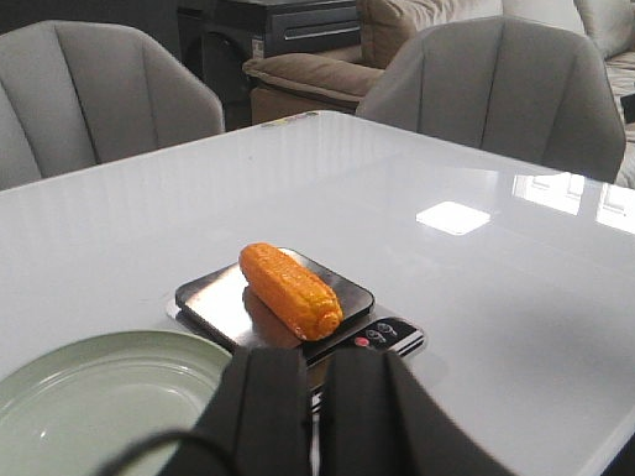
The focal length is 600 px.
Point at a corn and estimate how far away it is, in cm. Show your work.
Location: (293, 292)
Endpoints: (270, 308), (308, 270)
Size in pixels = √((308 − 270)² + (308 − 270)²) = 54 px
True size ≈ 4.5 cm
Depth = focal length × true size ÷ size in pixels = 600 × 4.5 ÷ 54 = 50.0 cm
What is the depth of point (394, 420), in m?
0.090
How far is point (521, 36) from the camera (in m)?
1.164
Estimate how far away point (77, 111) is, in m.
1.204
